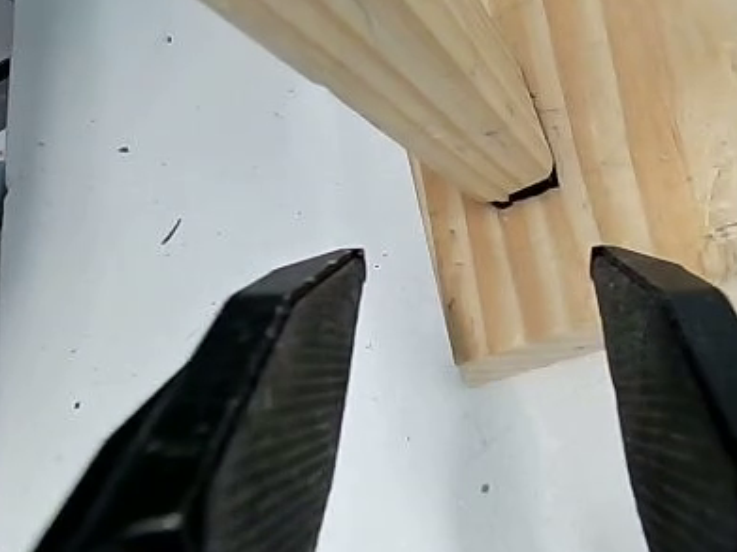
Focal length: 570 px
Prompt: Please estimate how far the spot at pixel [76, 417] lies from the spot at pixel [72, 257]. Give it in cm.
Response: 5.6 cm.

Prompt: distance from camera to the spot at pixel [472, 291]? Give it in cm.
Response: 13.3 cm.

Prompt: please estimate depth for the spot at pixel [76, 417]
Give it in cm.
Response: 18.7 cm.

